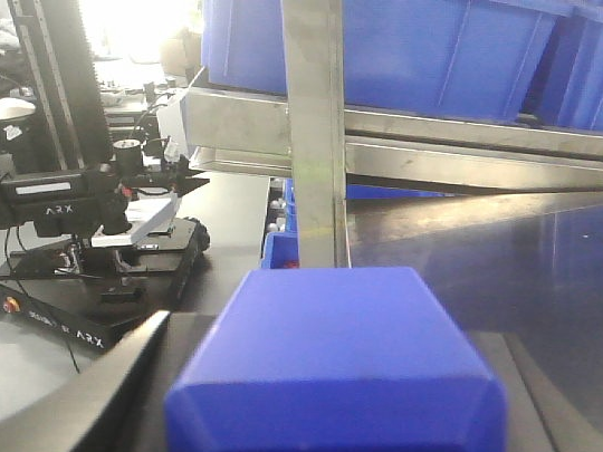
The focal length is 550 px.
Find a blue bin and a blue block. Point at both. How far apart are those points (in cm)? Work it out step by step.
Blue bin: at (460, 58), depth ~ 71.3 cm
Blue block: at (335, 396), depth ~ 6.7 cm
Difference across the image ~ 31.2 cm
Depth difference = 71.3 - 6.7 = 64.6 cm
Distance = sqrt(difference across the image**2 + depth difference**2) = sqrt(31.2**2 + 64.6**2) = 71.7 cm
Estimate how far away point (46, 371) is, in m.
1.417
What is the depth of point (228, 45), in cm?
66.2
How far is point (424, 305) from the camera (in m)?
0.094
